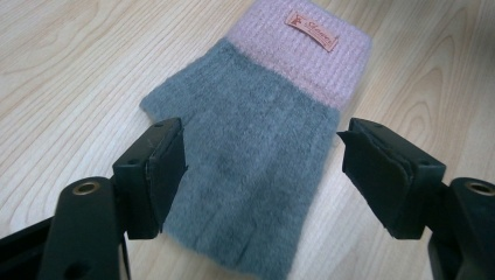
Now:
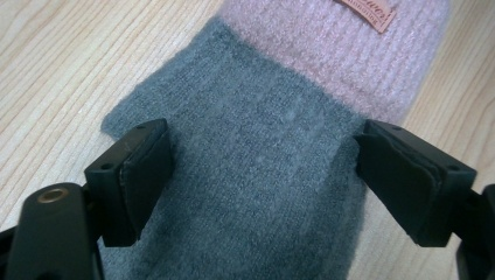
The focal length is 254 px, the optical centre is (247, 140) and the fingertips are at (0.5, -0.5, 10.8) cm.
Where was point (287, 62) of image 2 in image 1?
[270, 66]
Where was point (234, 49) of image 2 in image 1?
[235, 58]
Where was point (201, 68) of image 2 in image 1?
[213, 69]
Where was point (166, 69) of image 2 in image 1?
[189, 68]
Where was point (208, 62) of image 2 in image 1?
[217, 66]
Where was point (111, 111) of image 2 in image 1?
[149, 93]
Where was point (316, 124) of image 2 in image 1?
[288, 106]
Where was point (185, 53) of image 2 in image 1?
[202, 59]
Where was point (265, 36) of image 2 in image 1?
[256, 50]
